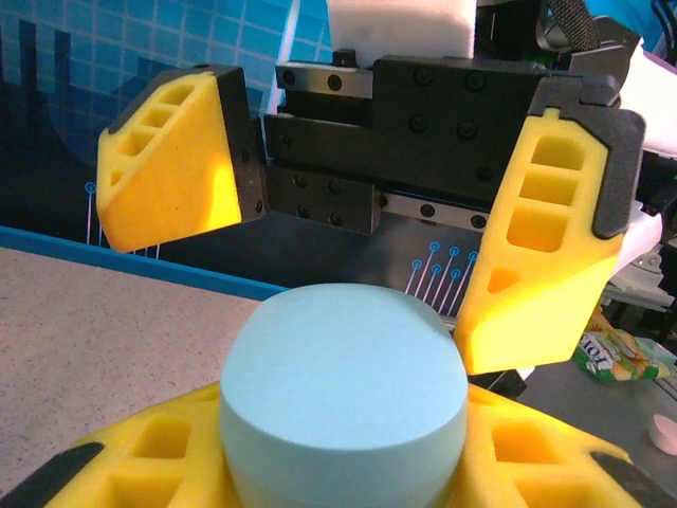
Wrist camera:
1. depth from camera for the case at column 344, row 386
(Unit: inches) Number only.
2.3
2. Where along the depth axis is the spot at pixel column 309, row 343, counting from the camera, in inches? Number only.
2.7
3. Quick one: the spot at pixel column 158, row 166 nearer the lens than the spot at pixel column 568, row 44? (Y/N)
Y.
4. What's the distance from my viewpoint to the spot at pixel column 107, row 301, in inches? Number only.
21.1
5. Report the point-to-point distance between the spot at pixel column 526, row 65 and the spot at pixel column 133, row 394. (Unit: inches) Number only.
17.4
